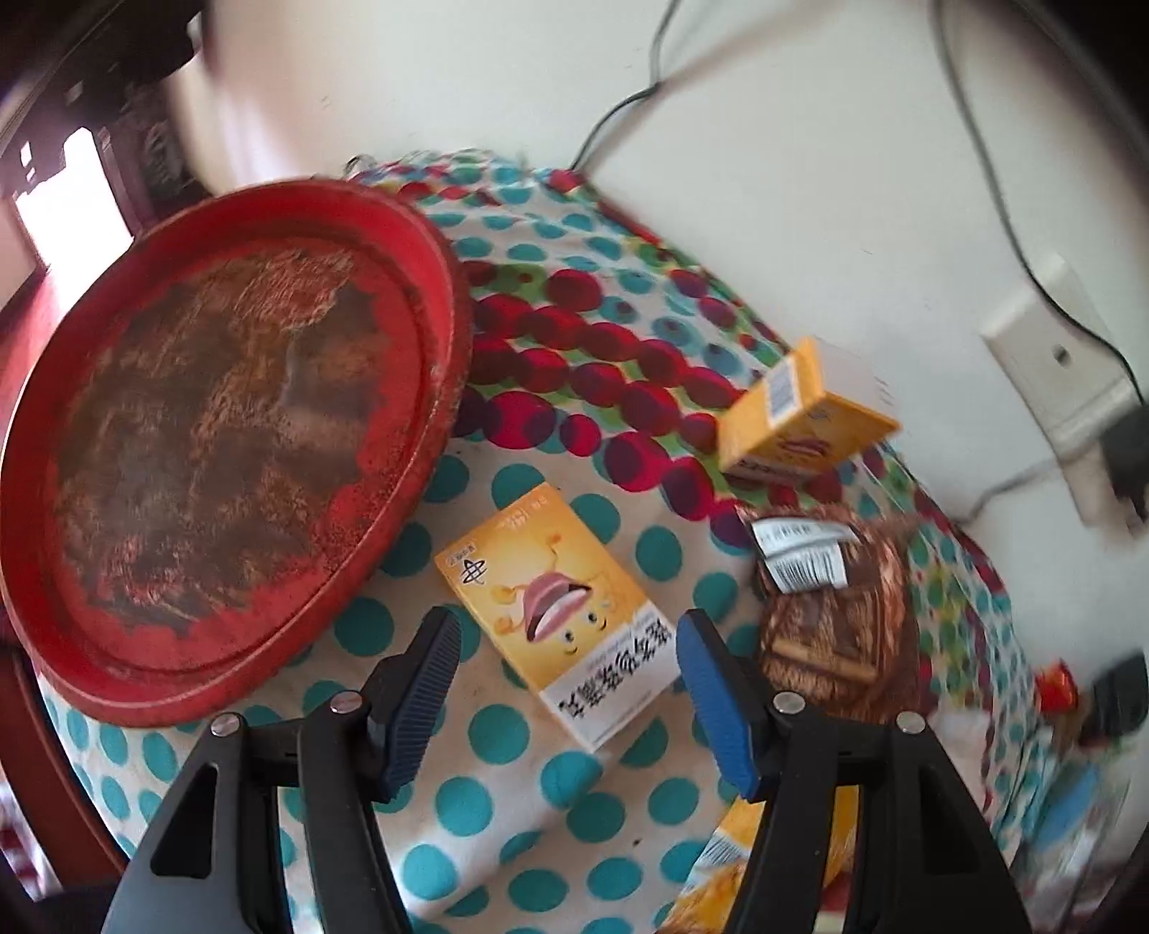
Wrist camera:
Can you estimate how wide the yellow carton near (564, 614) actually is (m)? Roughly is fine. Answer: Something like 0.06 meters.
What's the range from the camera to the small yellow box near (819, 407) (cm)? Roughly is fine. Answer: About 15 centimeters from the camera.
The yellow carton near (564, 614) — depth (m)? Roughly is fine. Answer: It's roughly 0.17 meters from the lens.
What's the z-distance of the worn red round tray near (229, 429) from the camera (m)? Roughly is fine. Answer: Maybe 0.17 meters.
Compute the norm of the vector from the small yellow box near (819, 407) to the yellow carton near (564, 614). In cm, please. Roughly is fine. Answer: Estimated: 13 centimeters.
